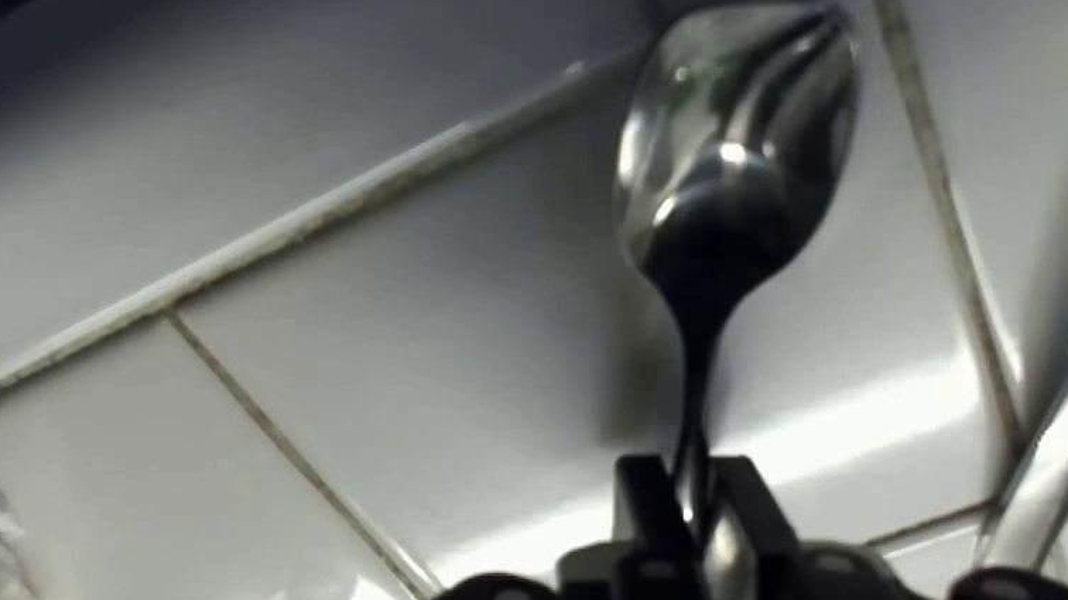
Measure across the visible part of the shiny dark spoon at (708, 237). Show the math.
True size ≈ 2.5 cm
Opposite edges: (614, 206), (787, 264)
Size in pixels = sqrt((787 - 614)^2 + (264 - 206)^2) = 182 px
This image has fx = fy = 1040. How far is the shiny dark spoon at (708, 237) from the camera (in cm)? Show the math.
Depth = focal length * true size / size in pixels = 1040 * 2.5 / 182 = 14.3 cm
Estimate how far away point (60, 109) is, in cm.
14.0
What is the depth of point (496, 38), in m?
0.135
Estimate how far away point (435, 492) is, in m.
0.188
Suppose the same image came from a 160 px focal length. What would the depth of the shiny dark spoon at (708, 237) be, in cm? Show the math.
Depth = focal length * true size / size in pixels = 160 * 2.5 / 182 = 2.2 cm
